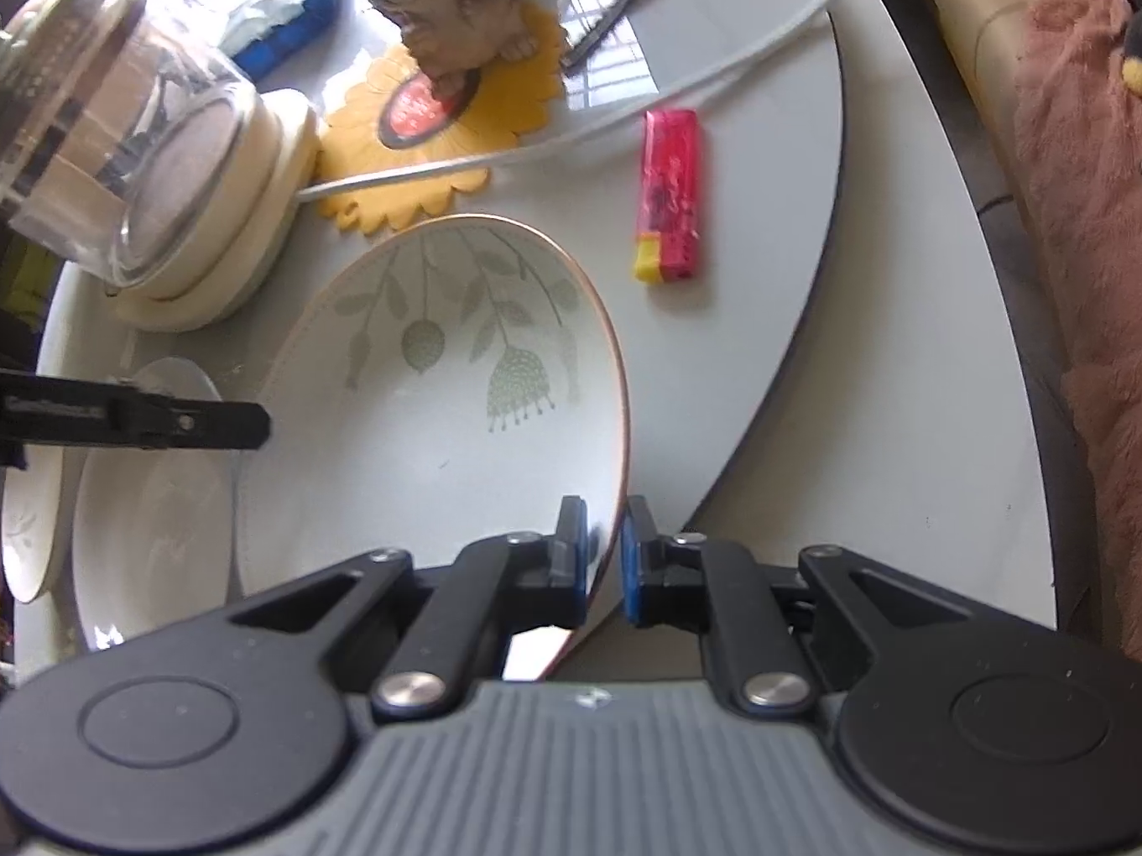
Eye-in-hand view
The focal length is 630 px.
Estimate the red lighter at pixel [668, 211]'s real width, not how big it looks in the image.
2.2 centimeters
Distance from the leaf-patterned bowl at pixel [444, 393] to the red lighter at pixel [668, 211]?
10.8 centimeters
